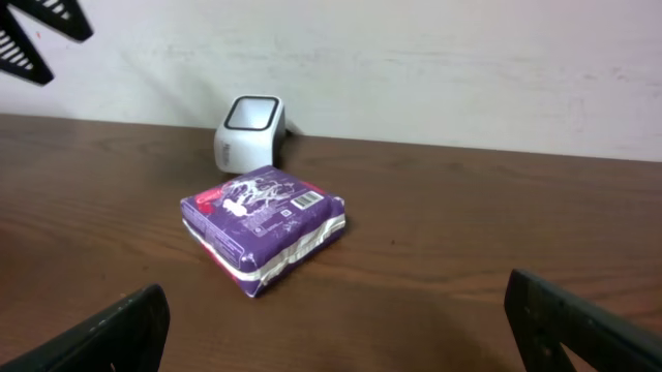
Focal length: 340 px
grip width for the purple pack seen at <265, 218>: 12.0 centimeters.
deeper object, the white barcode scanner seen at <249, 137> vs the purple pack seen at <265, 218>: The white barcode scanner.
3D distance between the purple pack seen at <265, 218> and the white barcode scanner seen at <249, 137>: 19.3 centimeters.
